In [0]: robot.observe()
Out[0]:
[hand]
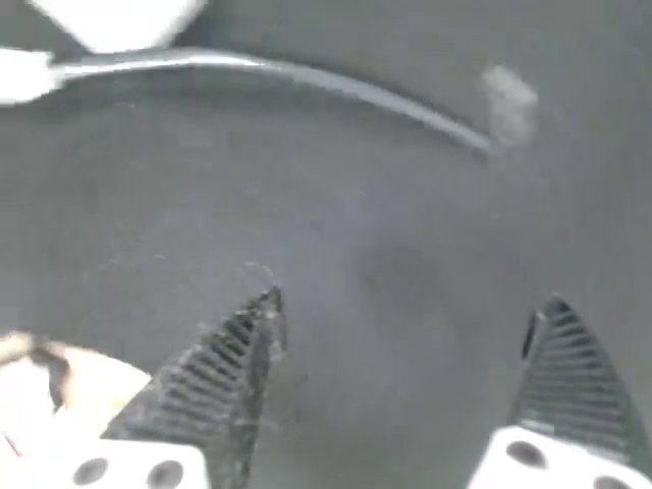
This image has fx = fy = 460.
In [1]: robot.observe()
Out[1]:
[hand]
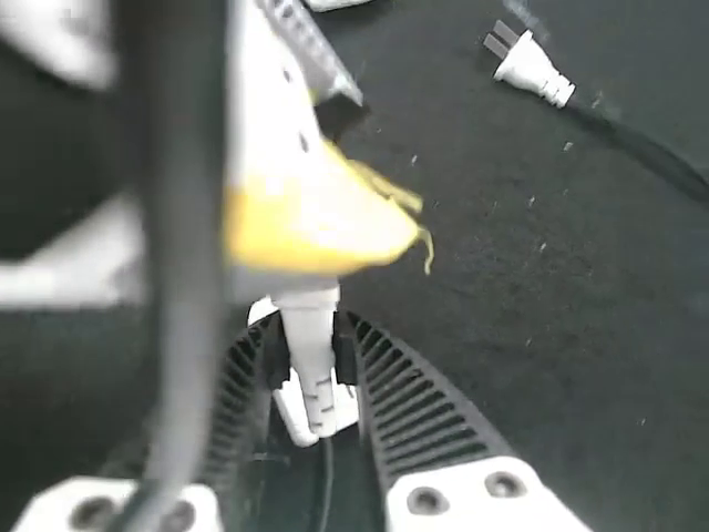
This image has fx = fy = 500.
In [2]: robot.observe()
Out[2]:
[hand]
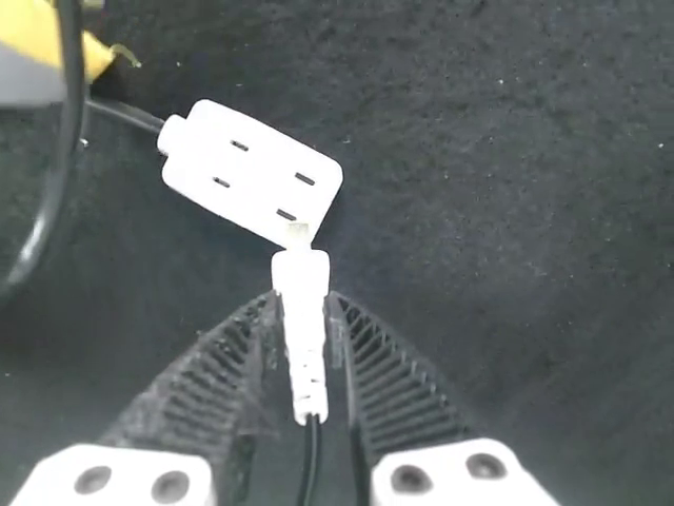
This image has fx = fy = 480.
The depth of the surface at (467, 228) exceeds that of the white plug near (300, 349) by 38 mm.
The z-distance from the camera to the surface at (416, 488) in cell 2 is 74 mm.
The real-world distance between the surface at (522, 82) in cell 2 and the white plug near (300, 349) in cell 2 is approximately 113 mm.
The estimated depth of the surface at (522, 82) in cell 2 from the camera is 158 mm.
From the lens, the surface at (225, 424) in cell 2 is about 85 mm away.
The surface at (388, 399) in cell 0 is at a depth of 185 mm.
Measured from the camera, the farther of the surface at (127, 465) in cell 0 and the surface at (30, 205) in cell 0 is the surface at (30, 205) in cell 0.
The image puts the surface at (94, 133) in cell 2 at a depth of 157 mm.
